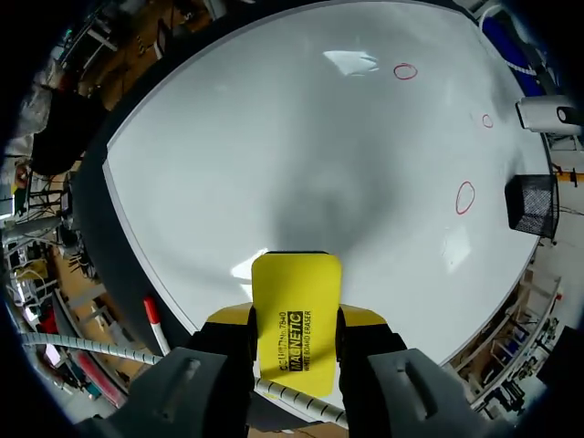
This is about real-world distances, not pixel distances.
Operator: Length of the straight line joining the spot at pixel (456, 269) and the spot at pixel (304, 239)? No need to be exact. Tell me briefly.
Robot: 8 inches
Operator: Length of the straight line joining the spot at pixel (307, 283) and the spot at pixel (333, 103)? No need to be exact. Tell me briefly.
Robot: 6 inches
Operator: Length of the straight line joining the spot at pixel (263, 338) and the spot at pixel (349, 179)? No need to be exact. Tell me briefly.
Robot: 5 inches
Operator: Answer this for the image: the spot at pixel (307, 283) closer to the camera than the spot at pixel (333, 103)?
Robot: Yep.
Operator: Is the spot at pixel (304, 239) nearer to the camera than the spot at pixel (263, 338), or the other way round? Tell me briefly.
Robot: the spot at pixel (263, 338)
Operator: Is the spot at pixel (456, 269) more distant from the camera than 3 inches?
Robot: Yep.
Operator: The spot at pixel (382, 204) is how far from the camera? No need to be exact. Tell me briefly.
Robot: Close to 6 inches.
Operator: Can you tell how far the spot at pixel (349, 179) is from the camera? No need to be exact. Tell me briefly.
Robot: Approximately 6 inches.
